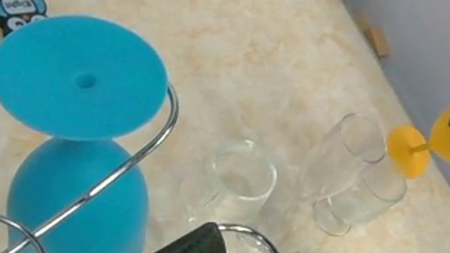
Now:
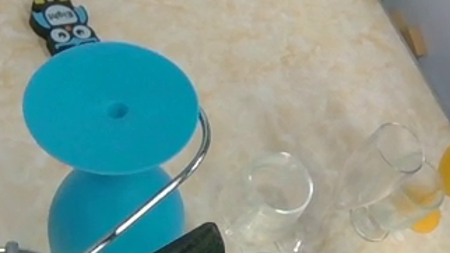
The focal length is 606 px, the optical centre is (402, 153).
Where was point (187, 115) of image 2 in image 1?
[156, 88]
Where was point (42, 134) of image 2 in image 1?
[10, 101]
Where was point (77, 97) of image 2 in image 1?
[45, 66]
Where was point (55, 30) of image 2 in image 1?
[12, 18]
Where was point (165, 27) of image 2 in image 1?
[126, 20]
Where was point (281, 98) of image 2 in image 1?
[244, 93]
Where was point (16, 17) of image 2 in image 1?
out of view
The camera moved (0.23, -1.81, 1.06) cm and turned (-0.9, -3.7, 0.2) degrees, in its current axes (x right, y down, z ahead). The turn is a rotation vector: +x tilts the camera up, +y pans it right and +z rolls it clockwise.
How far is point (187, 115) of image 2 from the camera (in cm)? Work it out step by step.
Match in image 1: (156, 88)
Lens distortion: small
With the camera's turn undone = (156, 88) rotated by (0.9, 3.7, -0.2) degrees = (200, 81)
Parallax in y = 81 − 115 = -34 px
Pixels from centre = 81 − 153 = -72 px
Depth = (focal length × move down − pixels from centre × move ahead) ÷ parallax = (606 × (-1.81) − (-72) × 1.06) ÷ (-34) = (-1096.86 − (-76.32)) ÷ (-34) = -1020.54 ÷ (-34) = 30.0 cm
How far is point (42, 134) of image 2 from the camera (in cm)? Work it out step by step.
Match in image 1: (10, 101)
Lens distortion: too large to triangulate
Depth ≈ 26.0 cm
